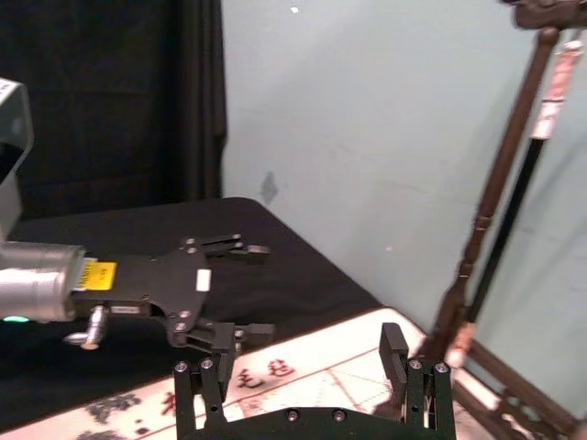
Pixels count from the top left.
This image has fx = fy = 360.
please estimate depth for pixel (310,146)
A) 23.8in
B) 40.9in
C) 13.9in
A)
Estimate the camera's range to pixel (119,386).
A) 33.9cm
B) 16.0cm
A)
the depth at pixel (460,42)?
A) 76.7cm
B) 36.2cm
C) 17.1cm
B)
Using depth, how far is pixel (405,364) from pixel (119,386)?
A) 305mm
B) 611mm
A)
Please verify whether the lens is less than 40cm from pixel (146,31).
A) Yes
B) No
B)
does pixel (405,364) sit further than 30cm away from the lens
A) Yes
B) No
B)
